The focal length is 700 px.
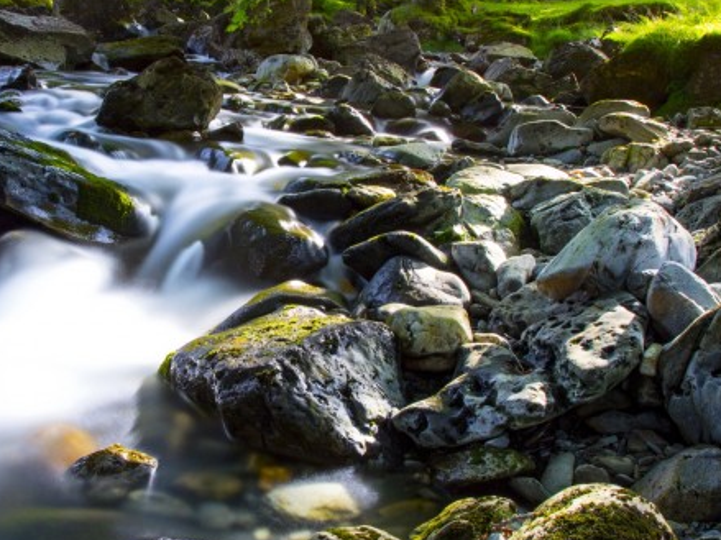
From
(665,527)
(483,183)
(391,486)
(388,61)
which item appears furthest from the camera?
(388,61)

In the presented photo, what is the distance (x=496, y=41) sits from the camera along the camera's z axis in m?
18.9

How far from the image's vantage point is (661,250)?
4.11m

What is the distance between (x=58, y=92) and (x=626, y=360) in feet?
31.0

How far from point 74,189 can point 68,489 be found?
3258 mm

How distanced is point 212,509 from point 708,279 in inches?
125

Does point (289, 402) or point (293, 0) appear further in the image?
point (293, 0)

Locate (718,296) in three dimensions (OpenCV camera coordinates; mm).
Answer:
(1752, 115, 3899)

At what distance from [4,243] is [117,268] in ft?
2.99

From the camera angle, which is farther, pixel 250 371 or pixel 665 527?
pixel 250 371

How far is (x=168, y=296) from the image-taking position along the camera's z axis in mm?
5380

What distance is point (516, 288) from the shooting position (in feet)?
15.6

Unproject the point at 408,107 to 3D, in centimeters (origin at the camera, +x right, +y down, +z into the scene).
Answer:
(75, -272, 1182)

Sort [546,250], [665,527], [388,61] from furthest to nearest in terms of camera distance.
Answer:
[388,61]
[546,250]
[665,527]

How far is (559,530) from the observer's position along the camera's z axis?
232cm

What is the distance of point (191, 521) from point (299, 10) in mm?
16005

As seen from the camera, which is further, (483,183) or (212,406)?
(483,183)

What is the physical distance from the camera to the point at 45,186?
542 cm

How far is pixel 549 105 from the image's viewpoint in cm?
1157

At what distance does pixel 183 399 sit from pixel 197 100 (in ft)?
19.2

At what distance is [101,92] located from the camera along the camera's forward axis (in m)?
10.7

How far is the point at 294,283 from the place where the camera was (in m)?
5.03

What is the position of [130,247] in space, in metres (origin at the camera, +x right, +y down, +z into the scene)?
(-1.99, -0.20, 5.84)
